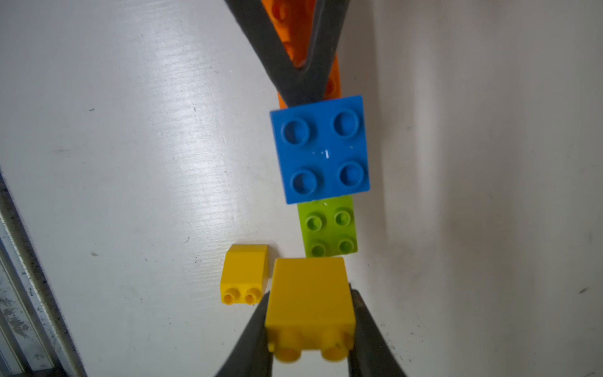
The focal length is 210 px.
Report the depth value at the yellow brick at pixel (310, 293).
~0.083 metres
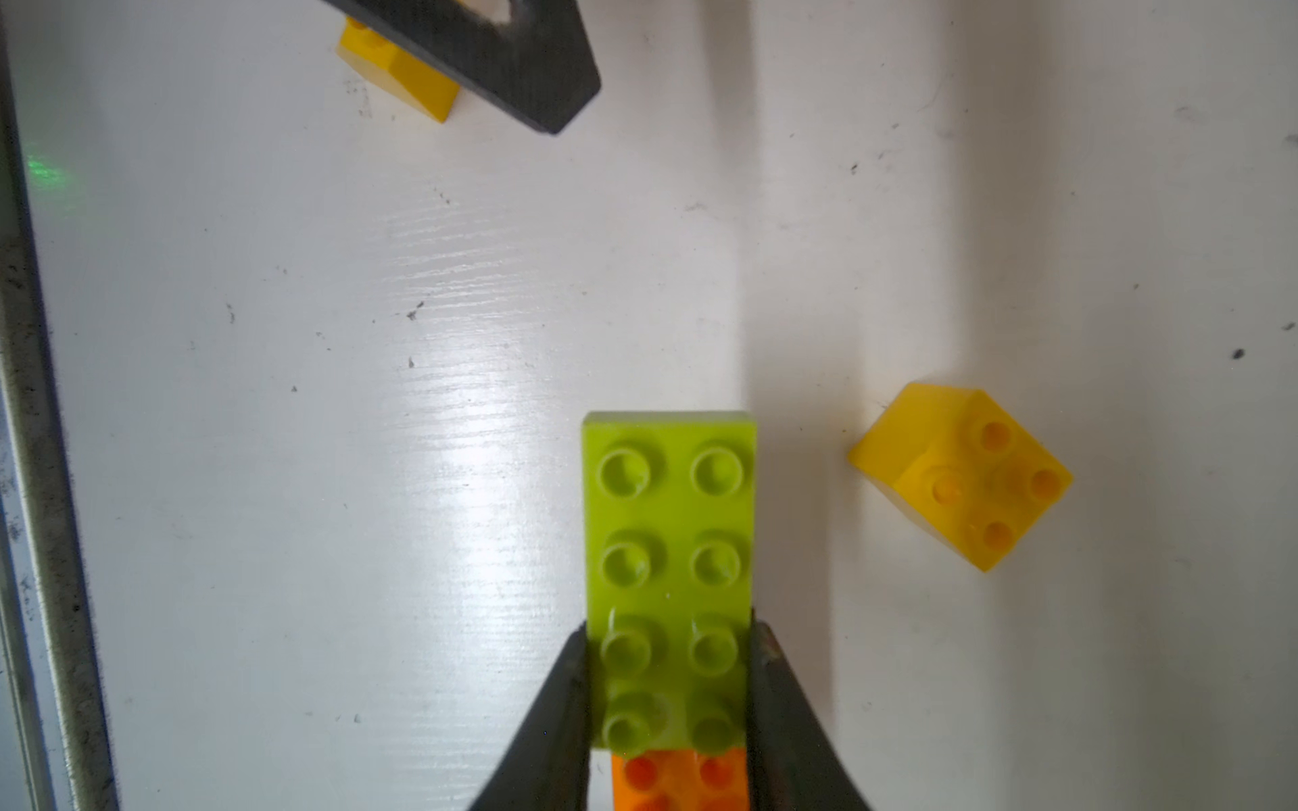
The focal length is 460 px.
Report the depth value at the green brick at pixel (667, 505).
~0.079 metres
